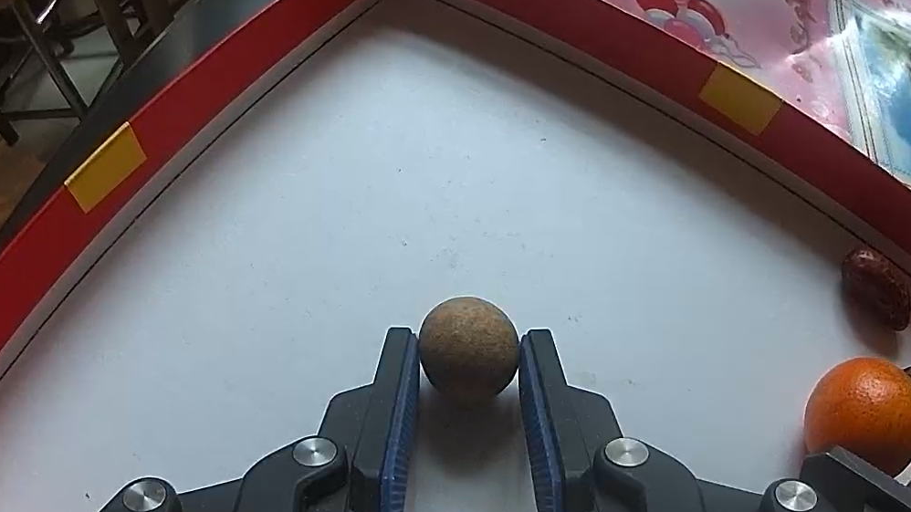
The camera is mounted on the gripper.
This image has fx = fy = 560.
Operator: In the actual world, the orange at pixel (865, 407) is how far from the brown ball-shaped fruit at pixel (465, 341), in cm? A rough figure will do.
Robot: about 10cm
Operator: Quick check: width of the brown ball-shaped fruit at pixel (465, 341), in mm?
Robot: about 23mm
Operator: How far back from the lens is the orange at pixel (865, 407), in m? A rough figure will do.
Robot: about 0.10m
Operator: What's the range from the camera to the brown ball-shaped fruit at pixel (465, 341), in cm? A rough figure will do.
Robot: about 11cm
